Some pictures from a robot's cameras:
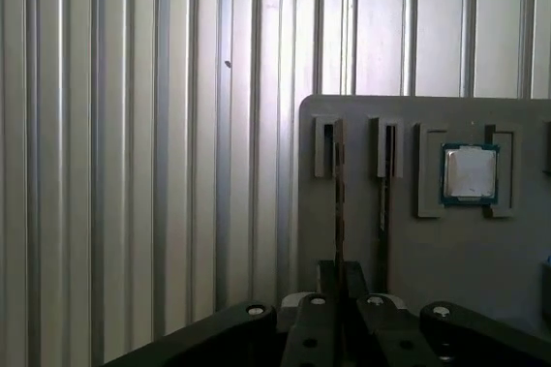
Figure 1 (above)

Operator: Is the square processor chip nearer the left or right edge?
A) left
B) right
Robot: B
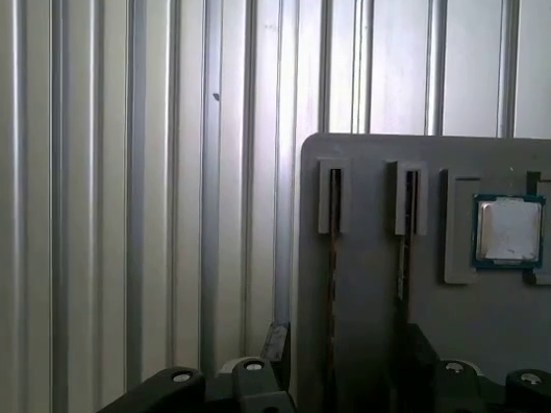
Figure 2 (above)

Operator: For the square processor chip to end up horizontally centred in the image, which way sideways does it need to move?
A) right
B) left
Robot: B
